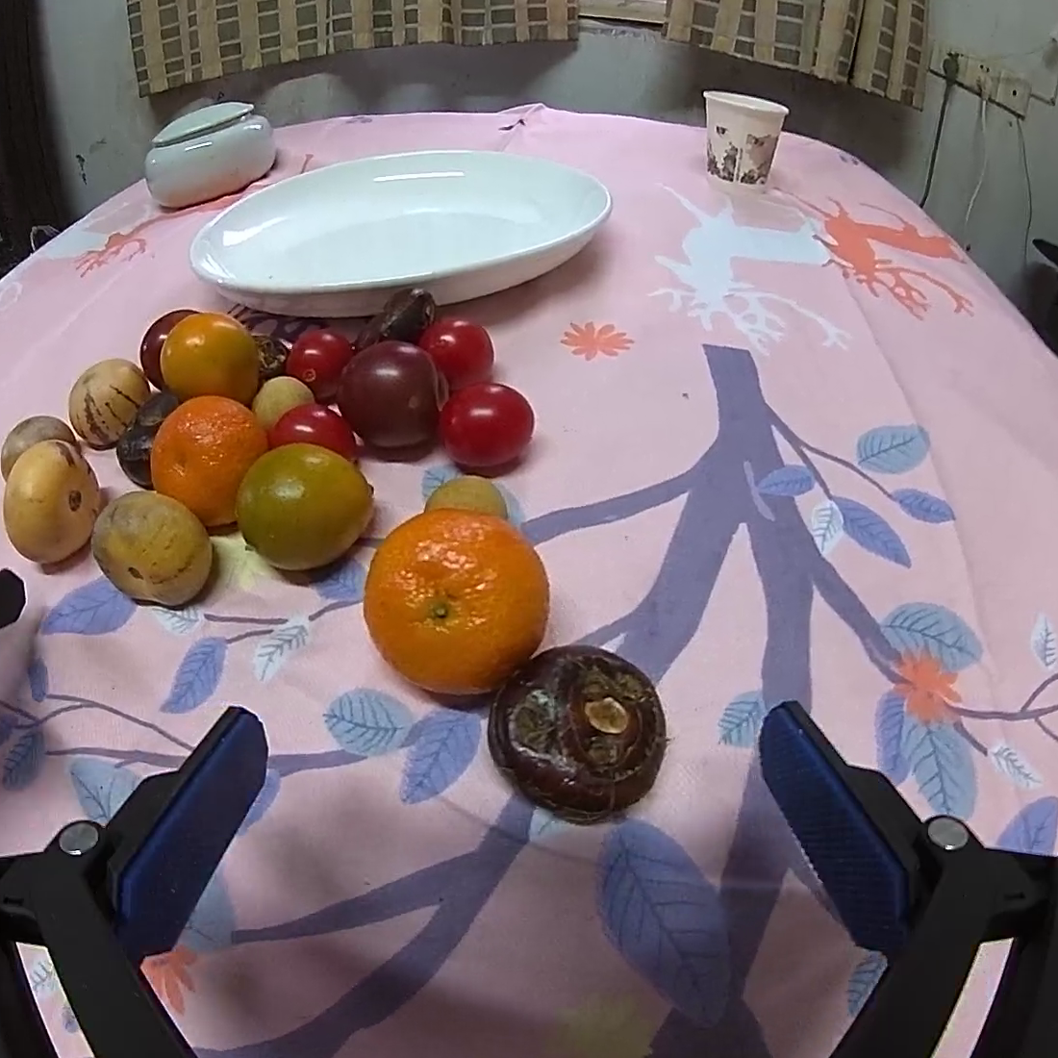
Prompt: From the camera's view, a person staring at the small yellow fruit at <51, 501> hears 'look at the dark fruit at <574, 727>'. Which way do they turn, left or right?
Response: right

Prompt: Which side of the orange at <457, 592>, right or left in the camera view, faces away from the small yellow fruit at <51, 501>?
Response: right

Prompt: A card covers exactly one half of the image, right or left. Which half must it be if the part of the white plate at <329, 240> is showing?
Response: right

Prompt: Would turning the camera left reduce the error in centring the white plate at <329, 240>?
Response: yes

